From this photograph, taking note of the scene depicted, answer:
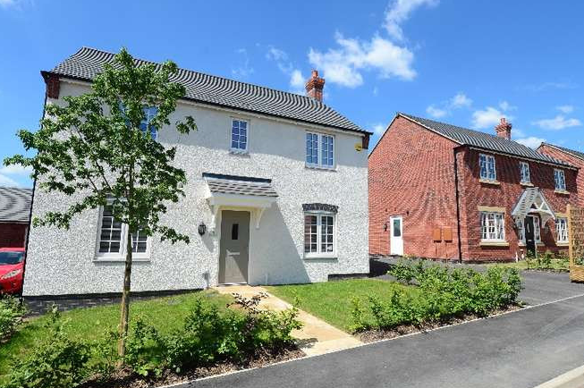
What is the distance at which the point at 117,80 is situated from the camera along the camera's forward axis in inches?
238

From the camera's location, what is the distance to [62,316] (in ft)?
29.5

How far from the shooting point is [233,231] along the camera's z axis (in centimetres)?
1300

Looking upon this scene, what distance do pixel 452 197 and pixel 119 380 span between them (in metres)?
20.5

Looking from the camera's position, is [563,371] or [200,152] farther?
[200,152]

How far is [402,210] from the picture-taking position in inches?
969

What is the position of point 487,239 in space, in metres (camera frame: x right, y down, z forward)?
(12.39, 2.85, 20.94)

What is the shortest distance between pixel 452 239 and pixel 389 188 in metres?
6.80

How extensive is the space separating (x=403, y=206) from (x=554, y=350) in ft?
59.6

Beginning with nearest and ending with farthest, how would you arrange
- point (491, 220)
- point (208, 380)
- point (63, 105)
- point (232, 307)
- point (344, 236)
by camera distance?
point (208, 380) → point (232, 307) → point (63, 105) → point (344, 236) → point (491, 220)

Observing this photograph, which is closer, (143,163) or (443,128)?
(143,163)

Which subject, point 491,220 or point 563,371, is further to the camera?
point 491,220

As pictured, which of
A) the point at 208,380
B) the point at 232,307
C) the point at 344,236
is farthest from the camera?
the point at 344,236

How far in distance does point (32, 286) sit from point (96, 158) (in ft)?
22.4

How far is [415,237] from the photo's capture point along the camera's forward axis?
2322 cm

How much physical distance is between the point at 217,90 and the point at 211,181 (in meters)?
4.81

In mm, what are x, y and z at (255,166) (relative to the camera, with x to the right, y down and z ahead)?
(-1458, -1101, 13626)

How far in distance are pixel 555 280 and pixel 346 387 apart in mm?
14659

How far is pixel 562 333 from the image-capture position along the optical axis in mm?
7664

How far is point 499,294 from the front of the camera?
974 cm

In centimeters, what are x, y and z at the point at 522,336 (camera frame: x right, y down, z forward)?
(521, 321, 747)

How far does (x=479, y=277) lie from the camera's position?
32.6 ft

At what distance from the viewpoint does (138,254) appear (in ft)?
37.3
